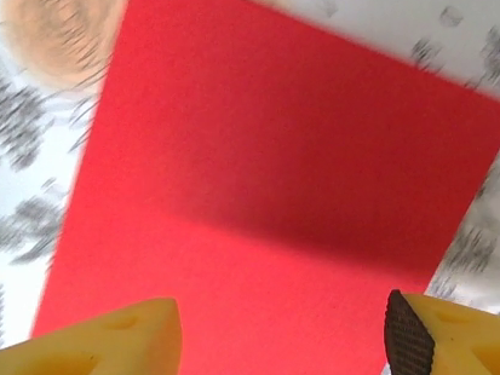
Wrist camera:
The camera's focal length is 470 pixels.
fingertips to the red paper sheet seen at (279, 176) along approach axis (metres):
0.030
